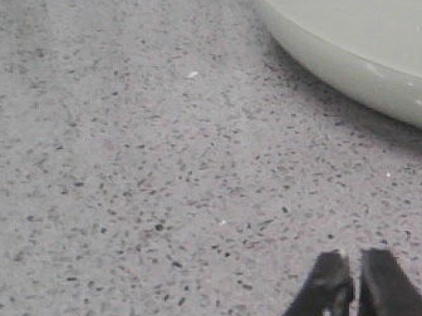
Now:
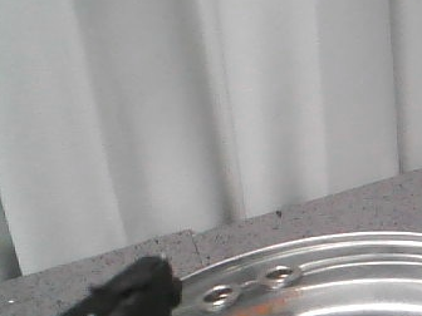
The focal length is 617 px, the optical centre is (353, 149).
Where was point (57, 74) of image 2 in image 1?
out of view
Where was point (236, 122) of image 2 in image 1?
out of view
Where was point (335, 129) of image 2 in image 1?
out of view
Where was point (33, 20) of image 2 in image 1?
out of view
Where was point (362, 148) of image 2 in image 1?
out of view
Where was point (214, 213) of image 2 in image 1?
out of view
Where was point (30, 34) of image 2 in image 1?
out of view
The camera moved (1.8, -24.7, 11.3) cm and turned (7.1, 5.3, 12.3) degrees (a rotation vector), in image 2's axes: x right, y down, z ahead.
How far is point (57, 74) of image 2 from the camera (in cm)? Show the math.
In image 1: out of view, so can't triangulate
Depth ≈ 42.3 cm
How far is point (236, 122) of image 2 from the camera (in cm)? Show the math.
In image 1: out of view, so can't triangulate
Depth ≈ 51.0 cm
